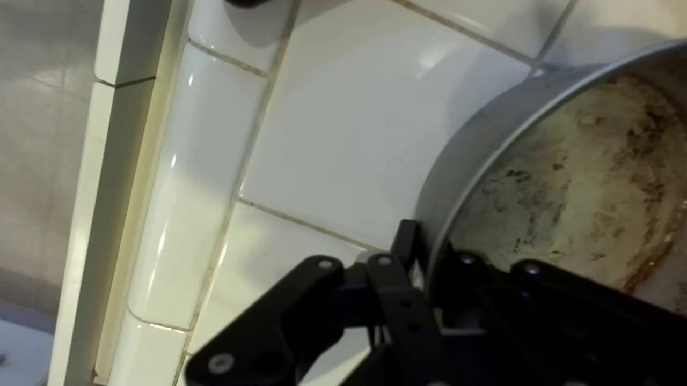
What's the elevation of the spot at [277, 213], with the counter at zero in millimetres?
0
